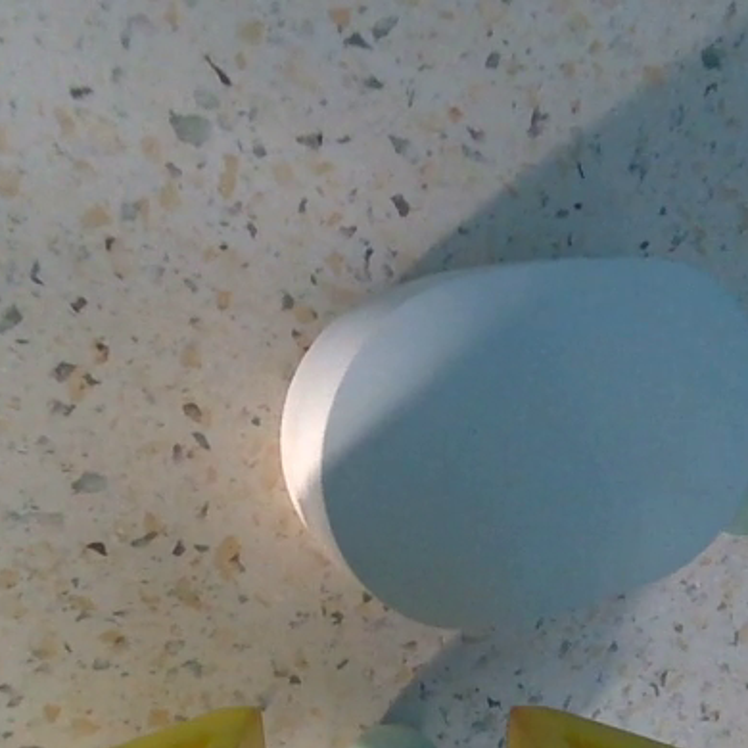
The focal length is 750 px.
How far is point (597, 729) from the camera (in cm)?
8.2
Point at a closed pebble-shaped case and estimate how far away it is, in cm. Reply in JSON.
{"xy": [526, 440], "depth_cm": 8.0}
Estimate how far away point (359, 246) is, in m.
0.096
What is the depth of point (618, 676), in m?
0.126
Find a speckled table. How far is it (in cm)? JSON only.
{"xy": [8, 382], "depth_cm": 8.5}
